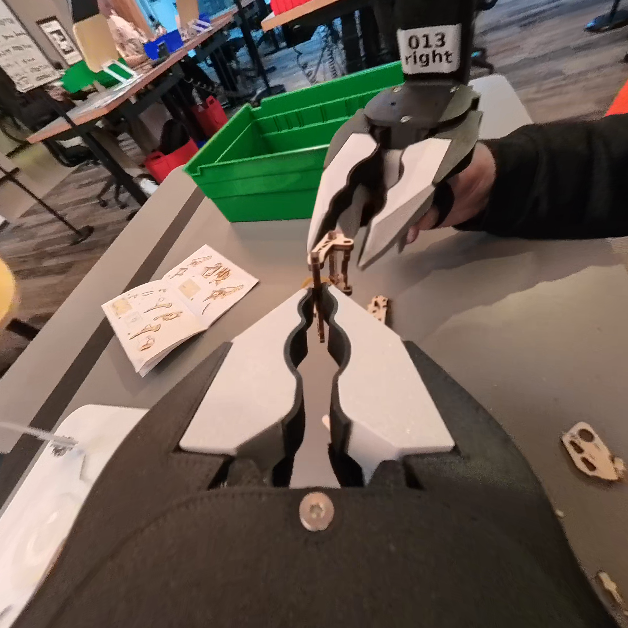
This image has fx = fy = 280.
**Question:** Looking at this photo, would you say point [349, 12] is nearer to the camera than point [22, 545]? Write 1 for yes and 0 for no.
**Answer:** 0

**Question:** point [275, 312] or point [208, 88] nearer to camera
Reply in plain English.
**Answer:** From the camera's viewpoint, the closer of point [275, 312] and point [208, 88] is point [275, 312].

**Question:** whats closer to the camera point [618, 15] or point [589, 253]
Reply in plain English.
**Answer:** Depth-wise, of point [618, 15] and point [589, 253], the nearer is point [589, 253].

